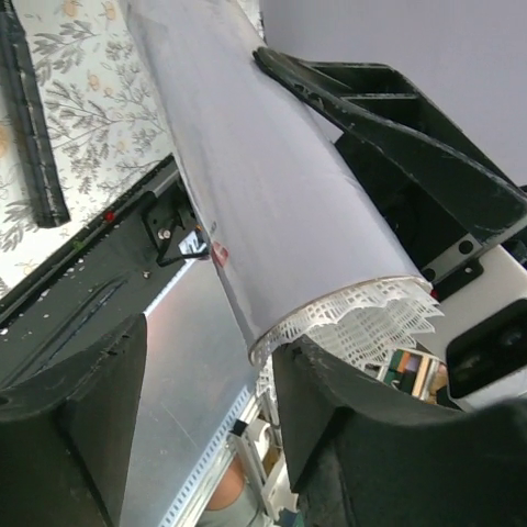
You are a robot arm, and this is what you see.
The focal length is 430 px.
<question>The white tube @ x=296, y=235: how far in front of the fingers, along the direction the hand points in metres?</question>
<answer>0.010 meters.</answer>
<question>Side offset from my fingertips to the white tube @ x=296, y=235 in metres?</question>
<answer>Right 0.028 meters.</answer>
